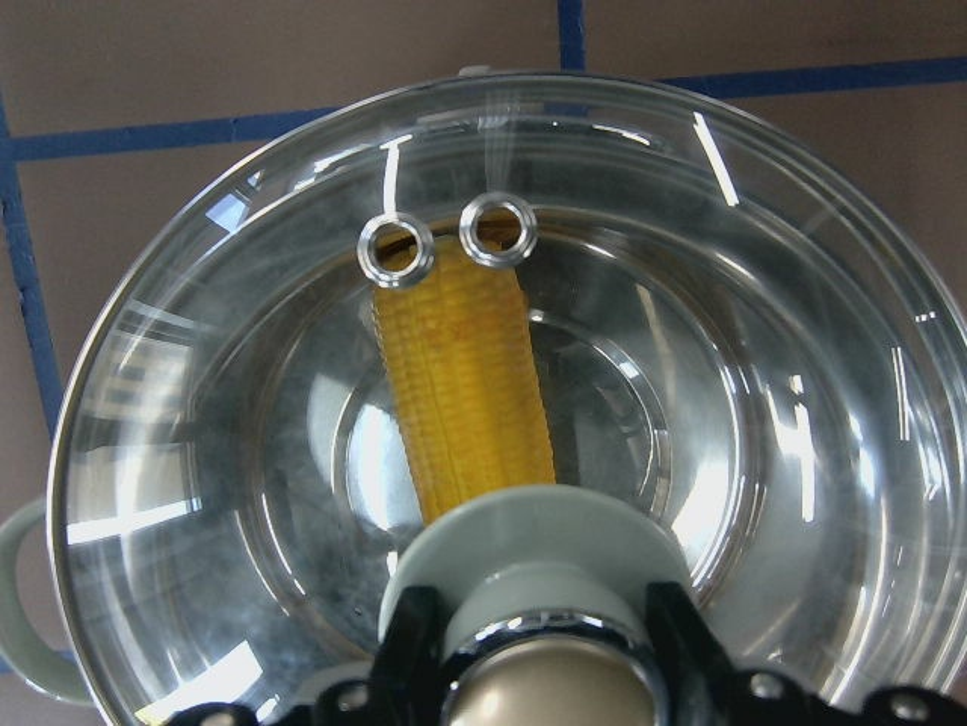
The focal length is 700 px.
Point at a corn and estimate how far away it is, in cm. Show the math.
Position in the image: (461, 394)
Endpoints: (391, 391), (534, 357)
Size in the image = √((534 - 391)² + (391 - 357)²) = 147 px
Actual size ≈ 4.8 cm
Depth = focal length × actual size / size in the image = 700 × 4.8 / 147 = 22.9 cm
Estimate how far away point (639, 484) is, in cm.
28.3
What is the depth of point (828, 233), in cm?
17.8
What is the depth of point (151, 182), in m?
0.293
